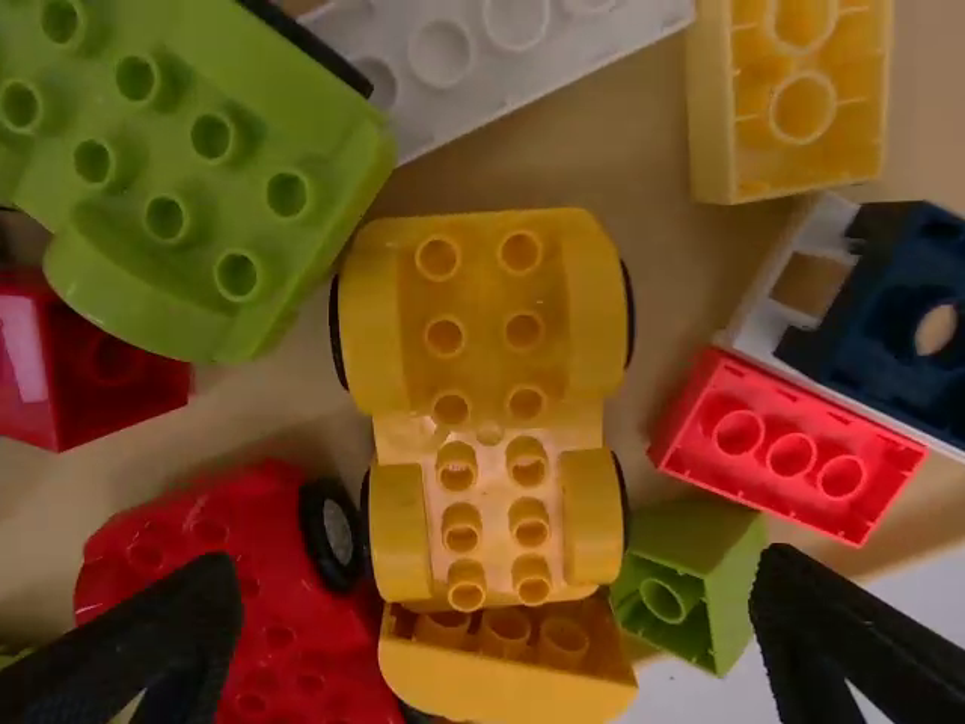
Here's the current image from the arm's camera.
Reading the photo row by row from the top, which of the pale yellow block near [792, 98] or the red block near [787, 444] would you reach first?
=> the pale yellow block
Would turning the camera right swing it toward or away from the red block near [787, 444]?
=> toward
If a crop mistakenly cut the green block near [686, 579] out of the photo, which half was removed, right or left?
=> right
